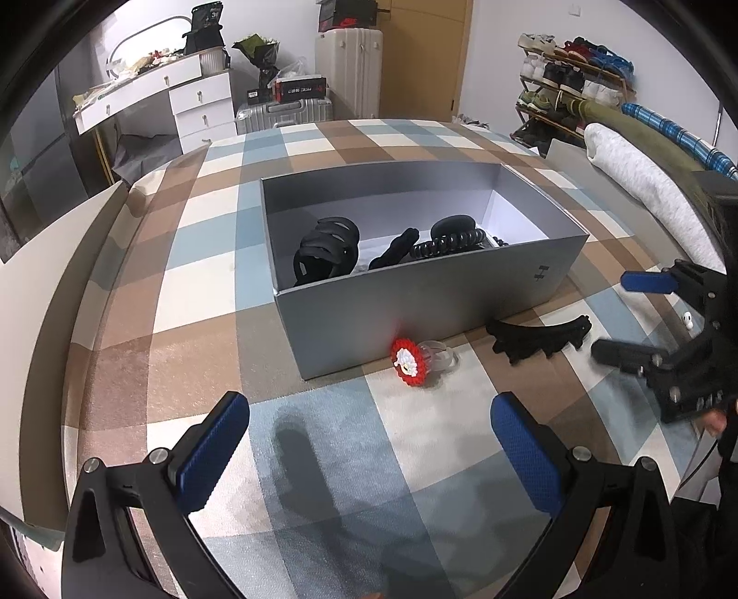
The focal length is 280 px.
Which is nearest the camera out of the black toothed hair clip near (537, 341) and the plaid bedspread near (322, 437)? Answer: the plaid bedspread
Tell me how far into the scene the grey box near (415, 314) sits, measured from the camera. Answer: about 12.7 cm
If you measured from the camera, would the spot at (210, 111) or the spot at (158, 419) be closer? Answer: the spot at (158, 419)
How far back from the lens is the spot at (445, 211)? Answer: about 20.9 cm
How far off is the spot at (230, 485) from whoever took this picture? Answer: about 10.2 cm
Length of the straight line joining the spot at (320, 80) and the plaid bedspread near (322, 437)? Answer: about 146.5 cm
am i right that the spot at (320, 80) is further from camera than the spot at (324, 243)
Answer yes or no. Answer: yes
From where this photo was taken, how far away is the spot at (430, 544)? Answer: about 9.2 cm
